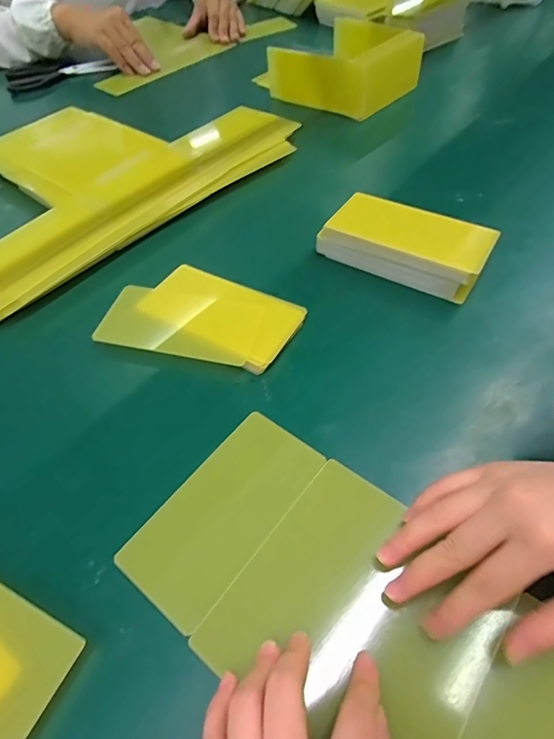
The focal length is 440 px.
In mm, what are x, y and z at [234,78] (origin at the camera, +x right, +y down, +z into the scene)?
(-87, -589, 894)

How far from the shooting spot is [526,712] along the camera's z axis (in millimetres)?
227

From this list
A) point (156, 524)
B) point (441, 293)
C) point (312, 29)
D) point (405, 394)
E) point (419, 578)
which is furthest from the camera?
point (312, 29)

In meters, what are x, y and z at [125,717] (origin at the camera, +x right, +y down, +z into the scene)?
(-0.076, 0.175, 0.223)

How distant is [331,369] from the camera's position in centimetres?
36.7

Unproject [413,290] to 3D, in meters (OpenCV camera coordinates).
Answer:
(0.128, -0.074, 0.413)

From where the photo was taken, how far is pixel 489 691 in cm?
23.2

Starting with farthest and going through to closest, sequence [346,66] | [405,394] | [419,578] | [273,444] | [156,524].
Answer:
[346,66] → [405,394] → [273,444] → [156,524] → [419,578]

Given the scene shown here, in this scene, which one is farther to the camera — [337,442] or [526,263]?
[526,263]

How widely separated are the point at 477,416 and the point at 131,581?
10.40 inches

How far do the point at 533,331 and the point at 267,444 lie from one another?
0.247 metres

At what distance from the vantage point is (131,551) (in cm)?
27.5

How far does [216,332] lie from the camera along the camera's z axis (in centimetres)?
37.3

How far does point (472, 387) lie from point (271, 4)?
981 millimetres

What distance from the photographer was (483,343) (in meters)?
0.374

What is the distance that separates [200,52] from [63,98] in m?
0.267

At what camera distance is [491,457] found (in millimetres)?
308

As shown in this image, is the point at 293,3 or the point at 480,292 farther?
the point at 293,3

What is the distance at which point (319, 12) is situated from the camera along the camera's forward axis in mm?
866

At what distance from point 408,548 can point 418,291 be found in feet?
0.800

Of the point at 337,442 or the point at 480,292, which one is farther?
the point at 480,292

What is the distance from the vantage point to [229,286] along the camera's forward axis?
0.405 metres

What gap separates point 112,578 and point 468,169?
1.768 ft
